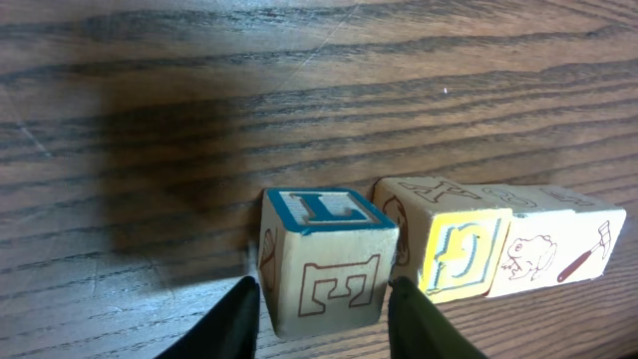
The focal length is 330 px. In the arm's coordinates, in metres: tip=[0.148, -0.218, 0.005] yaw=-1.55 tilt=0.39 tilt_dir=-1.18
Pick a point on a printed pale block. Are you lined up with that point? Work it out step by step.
Printed pale block: pixel (565, 225)
Going straight down, the gripper lands at: (316, 294)
Error right in the image ≈ 0.081 m
Error up in the image ≈ 0.015 m
Image right, in the arm's axes = (cos(yaw), sin(yaw)) = (cos(-1.55), sin(-1.55)) = (0.021, -1.000)
Image up, in the arm's axes = (-sin(yaw), cos(yaw)) = (1.000, 0.021)
Move = error right × image right + error up × image up = 0.081 × (0.021, -1.000) + 0.015 × (1.000, 0.021) = (0.017, -0.081) m
New position = tip + move = (0.148, -0.218) + (0.017, -0.081) = (0.165, -0.299) m
Distance to move = √(0.017² + (-0.081)²) = 0.083 m
Lined up (within 0.02 m)? 0.083 ≥ 0.02, so no
